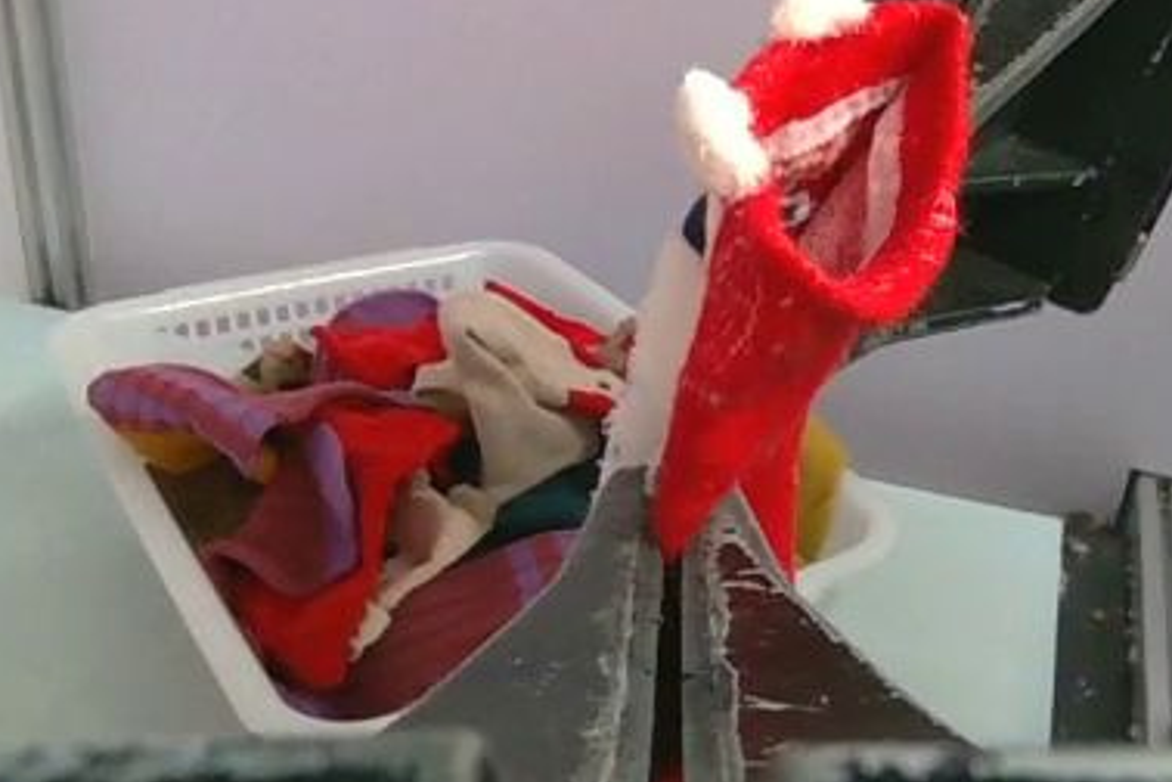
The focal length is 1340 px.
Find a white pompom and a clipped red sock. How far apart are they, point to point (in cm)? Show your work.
White pompom: at (816, 1), depth ≈ 14.1 cm
Clipped red sock: at (826, 134), depth ≈ 12.5 cm
Difference across the image ≈ 1.7 cm
Depth difference = 14.1 - 12.5 = 1.6 cm
Total distance = sqrt(difference across the image^2 + depth difference^2) = sqrt(1.7^2 + 1.6^2) = 2.3 cm
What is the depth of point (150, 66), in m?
0.854
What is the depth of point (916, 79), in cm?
12.4
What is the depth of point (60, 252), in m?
0.913
